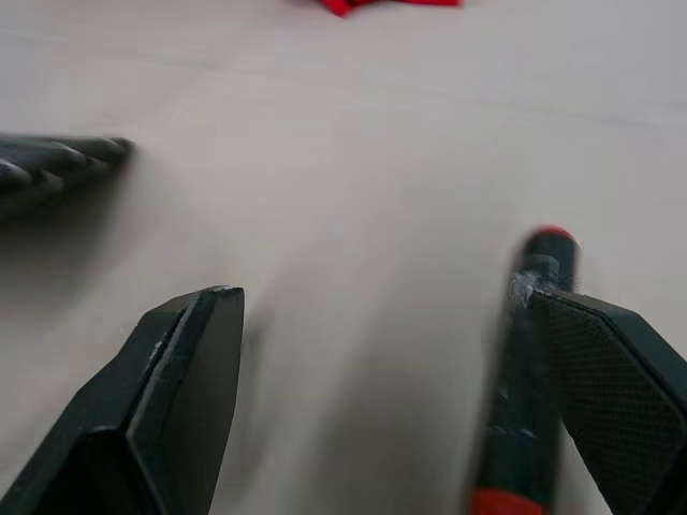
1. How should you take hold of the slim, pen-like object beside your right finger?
Open the fingers and centre them over its barrel, then close gently so it doesn't roll away.
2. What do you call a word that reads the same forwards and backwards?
A palindrome
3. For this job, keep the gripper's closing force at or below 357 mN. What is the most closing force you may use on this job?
357 mN
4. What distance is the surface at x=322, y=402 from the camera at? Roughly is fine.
102 mm
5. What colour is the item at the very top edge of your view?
Red
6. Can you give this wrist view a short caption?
Gripper fingers above a pen-like object
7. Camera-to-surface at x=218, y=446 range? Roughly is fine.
78 mm
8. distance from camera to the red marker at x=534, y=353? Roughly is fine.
93 mm
